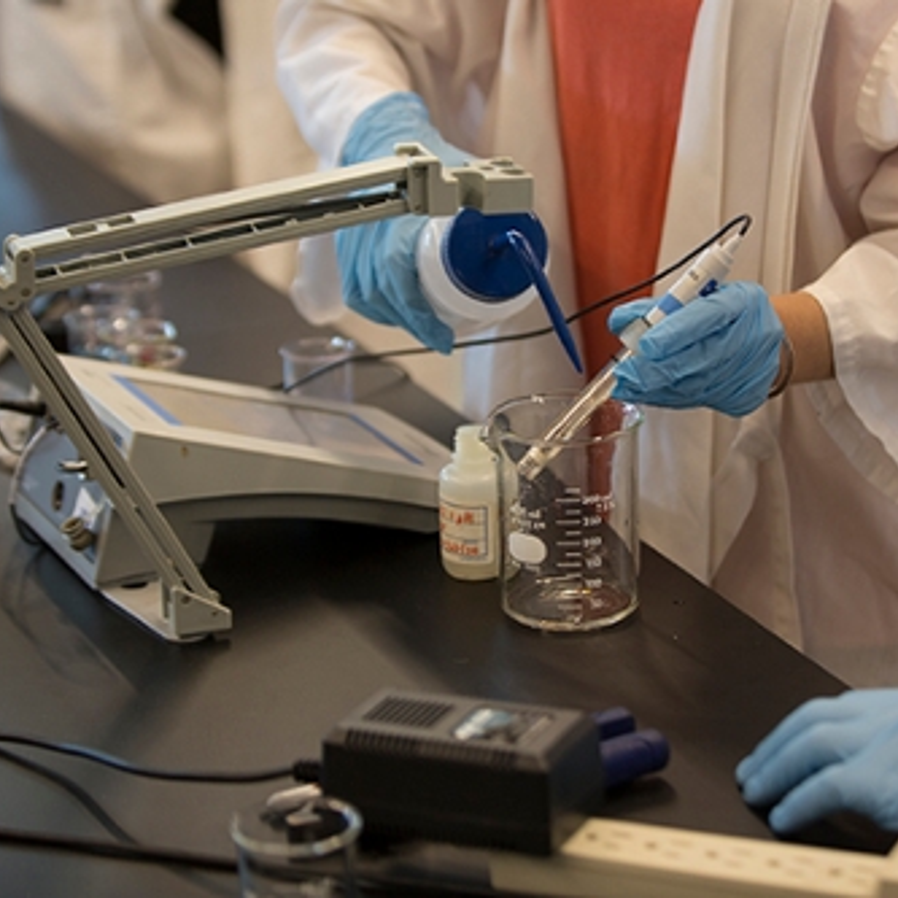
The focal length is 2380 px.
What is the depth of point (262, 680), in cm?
121.2
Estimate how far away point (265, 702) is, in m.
1.192
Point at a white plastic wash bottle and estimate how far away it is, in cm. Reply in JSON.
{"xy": [470, 508], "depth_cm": 126.5}
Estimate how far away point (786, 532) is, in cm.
146.0
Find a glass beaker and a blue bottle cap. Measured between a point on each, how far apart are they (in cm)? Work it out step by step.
Glass beaker: pixel (567, 513), depth ≈ 123.6 cm
Blue bottle cap: pixel (502, 262), depth ≈ 130.3 cm
Difference in the image plane ≈ 13.9 cm
Depth difference = 130.3 - 123.6 = 6.7 cm
Distance = √(difference in the image plane² + depth difference²) = √(13.9² + 6.7²) = 15.4 cm
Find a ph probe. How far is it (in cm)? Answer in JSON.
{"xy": [629, 346], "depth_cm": 125.8}
